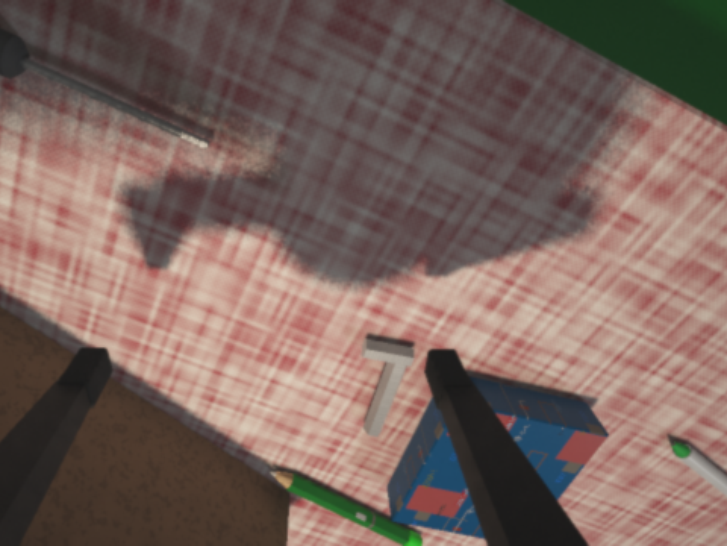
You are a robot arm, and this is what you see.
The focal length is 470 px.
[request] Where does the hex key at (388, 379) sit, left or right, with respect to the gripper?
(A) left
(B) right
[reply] B
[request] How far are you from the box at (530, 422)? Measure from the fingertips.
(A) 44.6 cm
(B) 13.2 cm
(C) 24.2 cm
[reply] B
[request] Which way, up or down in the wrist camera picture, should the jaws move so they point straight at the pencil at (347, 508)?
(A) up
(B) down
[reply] B
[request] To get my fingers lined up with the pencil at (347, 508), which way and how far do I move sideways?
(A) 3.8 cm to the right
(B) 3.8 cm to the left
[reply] A
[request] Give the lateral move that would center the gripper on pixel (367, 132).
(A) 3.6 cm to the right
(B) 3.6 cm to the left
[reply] A
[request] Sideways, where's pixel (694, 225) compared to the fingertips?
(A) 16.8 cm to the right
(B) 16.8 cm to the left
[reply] A
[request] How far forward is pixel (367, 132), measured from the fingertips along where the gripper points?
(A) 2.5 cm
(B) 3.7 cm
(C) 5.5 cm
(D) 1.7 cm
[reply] C
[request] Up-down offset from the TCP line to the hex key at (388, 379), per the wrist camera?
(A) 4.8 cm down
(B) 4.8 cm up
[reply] A
